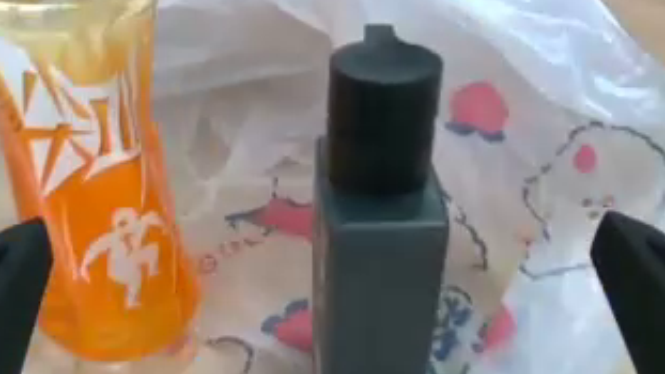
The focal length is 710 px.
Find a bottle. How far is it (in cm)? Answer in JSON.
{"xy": [379, 244], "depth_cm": 20.8}
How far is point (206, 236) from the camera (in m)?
0.349
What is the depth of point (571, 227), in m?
0.271
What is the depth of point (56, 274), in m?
0.257
